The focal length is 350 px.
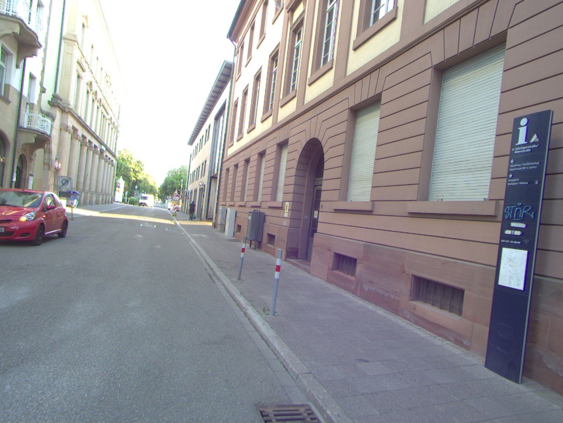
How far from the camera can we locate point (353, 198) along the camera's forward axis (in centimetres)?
824

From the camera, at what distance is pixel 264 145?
15.2 m

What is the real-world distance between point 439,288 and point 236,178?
55.3 ft

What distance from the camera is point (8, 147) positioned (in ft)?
55.8

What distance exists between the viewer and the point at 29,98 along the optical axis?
63.2 ft

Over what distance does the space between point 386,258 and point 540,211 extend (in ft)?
9.53

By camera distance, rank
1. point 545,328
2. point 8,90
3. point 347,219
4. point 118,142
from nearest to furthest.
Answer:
point 545,328, point 347,219, point 8,90, point 118,142

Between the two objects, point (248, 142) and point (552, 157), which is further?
point (248, 142)

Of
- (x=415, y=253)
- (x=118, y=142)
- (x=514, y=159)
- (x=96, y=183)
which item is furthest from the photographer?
(x=118, y=142)

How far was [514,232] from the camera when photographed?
12.9ft

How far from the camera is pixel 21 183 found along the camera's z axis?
64.2ft

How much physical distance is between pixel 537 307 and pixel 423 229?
6.60ft

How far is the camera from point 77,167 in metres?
32.9

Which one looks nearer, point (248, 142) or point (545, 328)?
point (545, 328)

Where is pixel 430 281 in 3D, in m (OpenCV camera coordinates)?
(2.41, 1.10, 5.64)

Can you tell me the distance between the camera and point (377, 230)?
6827 millimetres

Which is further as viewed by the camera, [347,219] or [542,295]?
[347,219]

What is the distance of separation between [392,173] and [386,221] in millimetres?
863

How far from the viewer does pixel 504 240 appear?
402cm

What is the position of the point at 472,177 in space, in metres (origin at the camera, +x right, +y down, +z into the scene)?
(2.80, -0.47, 5.16)

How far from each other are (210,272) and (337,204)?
354cm

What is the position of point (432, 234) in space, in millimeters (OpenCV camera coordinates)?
(2354, 355, 5445)

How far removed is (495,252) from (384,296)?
226cm
